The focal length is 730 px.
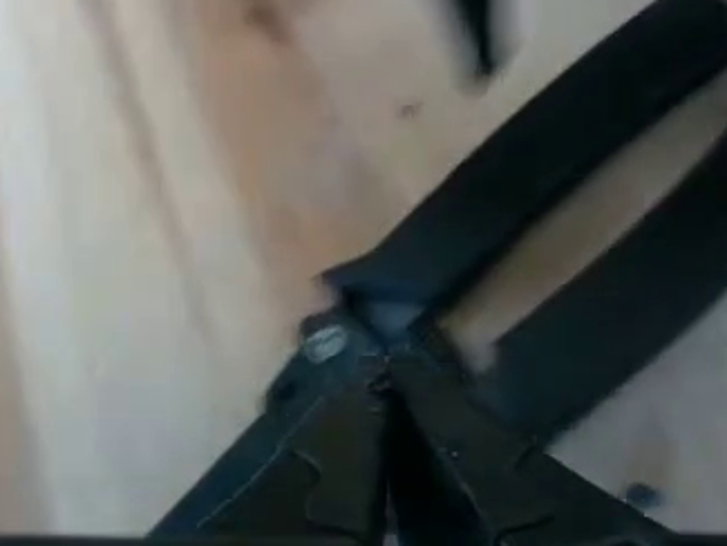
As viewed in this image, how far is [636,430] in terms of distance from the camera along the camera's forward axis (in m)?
0.119

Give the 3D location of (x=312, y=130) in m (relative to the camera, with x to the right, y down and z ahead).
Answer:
(-0.011, -0.031, 0.157)

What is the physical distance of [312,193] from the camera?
15.1cm

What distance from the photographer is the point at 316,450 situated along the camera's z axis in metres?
0.073

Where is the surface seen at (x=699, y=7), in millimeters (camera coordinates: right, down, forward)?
(63, -50, 138)

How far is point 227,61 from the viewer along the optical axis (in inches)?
6.71

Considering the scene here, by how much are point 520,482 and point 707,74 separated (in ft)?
0.329

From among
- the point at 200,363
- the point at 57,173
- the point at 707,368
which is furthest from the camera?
the point at 57,173

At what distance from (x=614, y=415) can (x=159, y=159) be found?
110mm

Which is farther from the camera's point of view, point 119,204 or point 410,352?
point 119,204

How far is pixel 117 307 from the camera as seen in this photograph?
0.502 feet

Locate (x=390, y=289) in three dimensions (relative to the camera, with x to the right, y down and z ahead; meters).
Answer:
(0.005, 0.003, 0.133)

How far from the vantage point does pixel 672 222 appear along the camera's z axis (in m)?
0.125

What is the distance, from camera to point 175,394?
14.2cm

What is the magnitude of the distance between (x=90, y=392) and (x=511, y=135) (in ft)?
0.324

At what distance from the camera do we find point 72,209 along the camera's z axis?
0.166m

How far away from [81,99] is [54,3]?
0.126 ft

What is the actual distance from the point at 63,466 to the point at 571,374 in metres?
0.099

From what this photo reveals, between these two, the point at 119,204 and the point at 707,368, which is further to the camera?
the point at 119,204

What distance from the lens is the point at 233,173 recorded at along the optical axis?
0.158 metres

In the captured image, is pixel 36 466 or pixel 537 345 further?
pixel 36 466

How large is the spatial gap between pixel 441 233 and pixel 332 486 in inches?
3.00

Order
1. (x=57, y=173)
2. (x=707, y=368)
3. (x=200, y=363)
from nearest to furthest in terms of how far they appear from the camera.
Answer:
(x=707, y=368) → (x=200, y=363) → (x=57, y=173)
